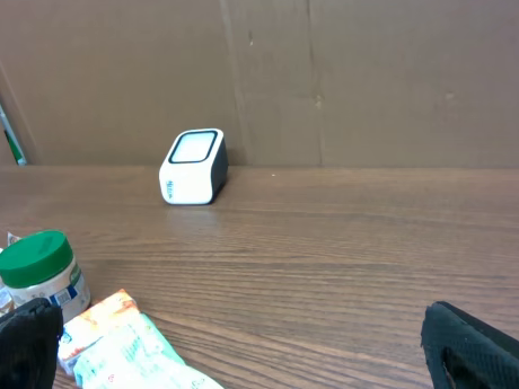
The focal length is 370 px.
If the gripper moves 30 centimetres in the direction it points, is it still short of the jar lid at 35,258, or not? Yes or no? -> No
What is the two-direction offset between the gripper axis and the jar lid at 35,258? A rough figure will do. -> Left 20 centimetres, then down 14 centimetres
